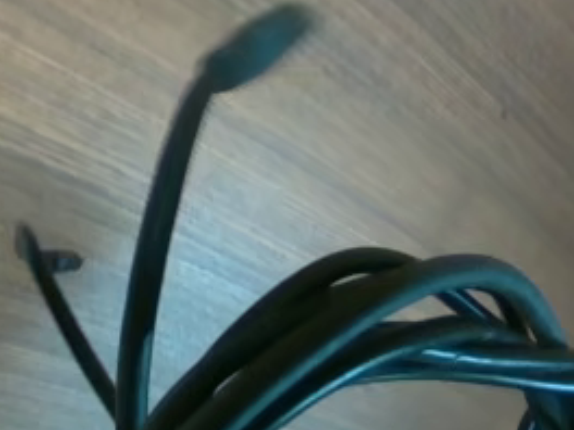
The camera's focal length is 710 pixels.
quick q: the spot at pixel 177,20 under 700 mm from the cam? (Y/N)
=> Y.
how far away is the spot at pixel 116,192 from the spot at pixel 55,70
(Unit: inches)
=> 2.4 in.
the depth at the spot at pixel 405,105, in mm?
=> 415 mm.
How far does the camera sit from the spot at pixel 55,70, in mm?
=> 277 mm.
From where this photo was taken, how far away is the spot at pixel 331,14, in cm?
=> 36.6 cm.
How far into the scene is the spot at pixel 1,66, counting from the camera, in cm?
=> 26.2 cm.
